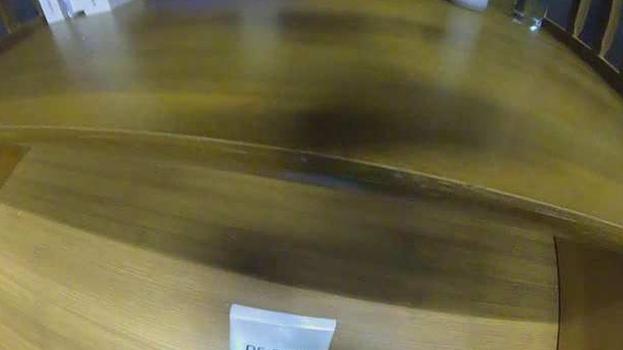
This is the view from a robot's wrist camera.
Using depth, how far is the open drawer located at (98, 299) from the spot at pixel (20, 135)? Round it.
They're about 0.13 m apart.
Using depth, how far is the spot at pixel (338, 105) from the wooden countertop located at (321, 68)? Round it.
They're about 0.03 m apart.
Using depth, how far is the spot at pixel (305, 54) from the spot at pixel (402, 100)? Round it.
They're about 0.04 m apart.
Using depth, how far is the spot at pixel (158, 198) from the spot at pixel (483, 59)? Round it.
They're about 0.22 m apart.
Need depth of the open drawer located at (98, 299) from the camera. Round it.
The camera is 0.16 m from the open drawer located at (98, 299).
